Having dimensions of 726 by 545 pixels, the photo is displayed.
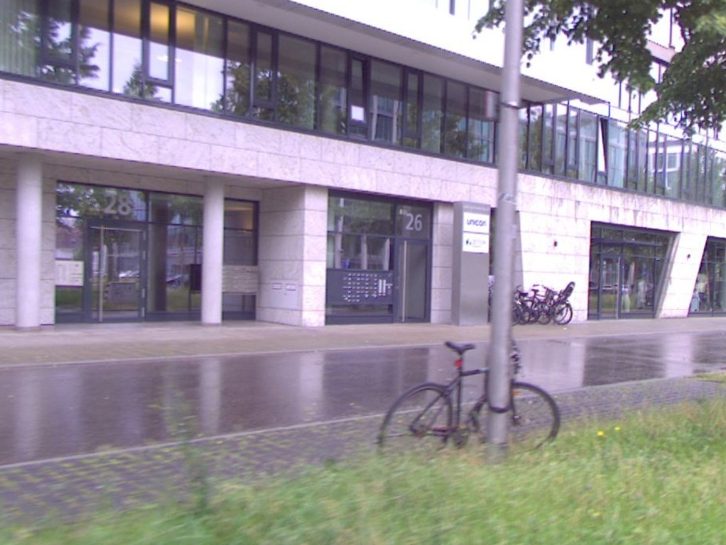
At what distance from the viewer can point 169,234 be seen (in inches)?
952

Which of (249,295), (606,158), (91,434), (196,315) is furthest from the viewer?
(606,158)

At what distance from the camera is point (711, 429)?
6.45 m

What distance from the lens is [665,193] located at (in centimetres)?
3087

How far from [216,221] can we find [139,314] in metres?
2.89

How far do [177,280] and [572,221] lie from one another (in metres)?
13.1

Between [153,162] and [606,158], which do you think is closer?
[153,162]

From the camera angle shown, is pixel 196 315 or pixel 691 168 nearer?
pixel 196 315

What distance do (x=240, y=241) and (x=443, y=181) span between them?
5913 mm

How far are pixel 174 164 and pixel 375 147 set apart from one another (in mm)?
5663

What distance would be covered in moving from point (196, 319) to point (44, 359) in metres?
8.27

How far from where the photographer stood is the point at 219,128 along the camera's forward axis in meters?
18.1

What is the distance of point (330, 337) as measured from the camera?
55.3ft

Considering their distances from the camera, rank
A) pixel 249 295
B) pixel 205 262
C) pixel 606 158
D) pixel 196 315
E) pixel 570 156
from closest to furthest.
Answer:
1. pixel 205 262
2. pixel 196 315
3. pixel 249 295
4. pixel 606 158
5. pixel 570 156

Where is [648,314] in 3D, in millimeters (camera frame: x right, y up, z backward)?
(11118, -1550, -30171)

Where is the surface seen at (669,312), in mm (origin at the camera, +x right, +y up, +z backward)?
(12173, -1513, -30761)

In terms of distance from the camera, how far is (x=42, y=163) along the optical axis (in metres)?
17.9

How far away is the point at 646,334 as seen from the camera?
2127cm

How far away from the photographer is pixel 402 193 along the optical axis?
21.7 m

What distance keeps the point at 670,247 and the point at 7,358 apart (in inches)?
1033

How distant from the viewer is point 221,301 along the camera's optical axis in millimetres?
19053

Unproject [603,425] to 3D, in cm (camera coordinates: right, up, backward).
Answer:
(205, -124, -659)

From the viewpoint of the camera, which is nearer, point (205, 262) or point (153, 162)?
point (153, 162)
